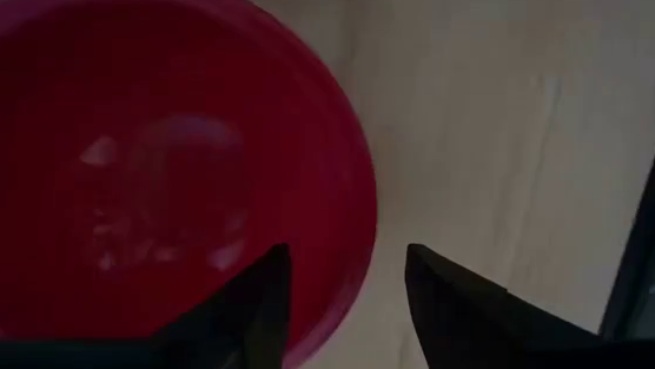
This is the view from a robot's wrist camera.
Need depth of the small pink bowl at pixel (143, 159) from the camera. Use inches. 5.4
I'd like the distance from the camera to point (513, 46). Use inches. 6.1
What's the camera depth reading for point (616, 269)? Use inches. 7.3
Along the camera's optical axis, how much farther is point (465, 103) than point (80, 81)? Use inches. 1.6
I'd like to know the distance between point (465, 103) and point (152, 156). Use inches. 4.9
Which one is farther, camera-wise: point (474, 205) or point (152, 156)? point (474, 205)
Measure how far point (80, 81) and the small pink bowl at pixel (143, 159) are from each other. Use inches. 1.3
